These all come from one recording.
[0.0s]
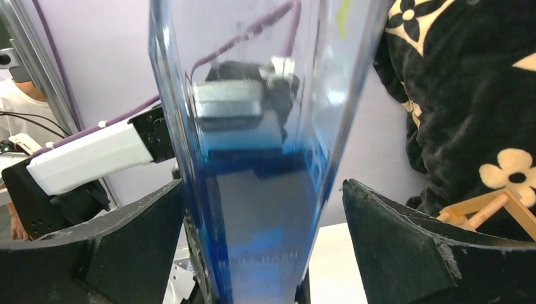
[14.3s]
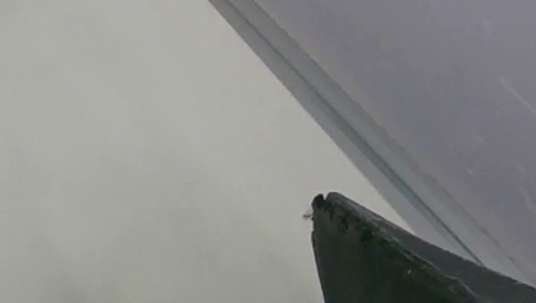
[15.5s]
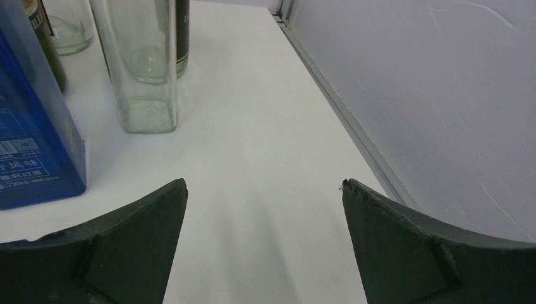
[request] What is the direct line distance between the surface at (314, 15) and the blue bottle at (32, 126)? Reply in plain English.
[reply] Measured in 3D, the distance from the surface at (314, 15) to the blue bottle at (32, 126) is 479 millimetres.
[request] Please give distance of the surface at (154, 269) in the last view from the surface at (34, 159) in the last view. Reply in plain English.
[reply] The distance of the surface at (154, 269) in the last view from the surface at (34, 159) in the last view is about 132 millimetres.
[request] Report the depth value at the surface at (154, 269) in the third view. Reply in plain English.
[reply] The distance between the lens and the surface at (154, 269) in the third view is 106 millimetres.
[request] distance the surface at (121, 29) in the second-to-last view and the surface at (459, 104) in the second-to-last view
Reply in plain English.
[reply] The distance from the surface at (121, 29) in the second-to-last view to the surface at (459, 104) in the second-to-last view is 205 millimetres.
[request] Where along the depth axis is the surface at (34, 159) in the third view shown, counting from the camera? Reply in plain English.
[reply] The surface at (34, 159) in the third view shown is at a depth of 174 millimetres.
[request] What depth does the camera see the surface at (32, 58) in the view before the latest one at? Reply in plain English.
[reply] In camera coordinates, the surface at (32, 58) in the view before the latest one has a depth of 334 millimetres.
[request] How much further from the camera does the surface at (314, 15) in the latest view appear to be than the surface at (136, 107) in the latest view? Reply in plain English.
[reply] The additional distance from the camera to the surface at (314, 15) in the latest view, beyond the surface at (136, 107) in the latest view, is 252 millimetres.
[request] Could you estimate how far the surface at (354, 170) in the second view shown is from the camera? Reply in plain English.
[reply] The depth of the surface at (354, 170) in the second view shown is 361 millimetres.
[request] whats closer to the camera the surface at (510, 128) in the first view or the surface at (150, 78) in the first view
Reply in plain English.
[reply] The surface at (510, 128) in the first view and the surface at (150, 78) in the first view differ in depth, and the closer of them is the surface at (510, 128) in the first view.
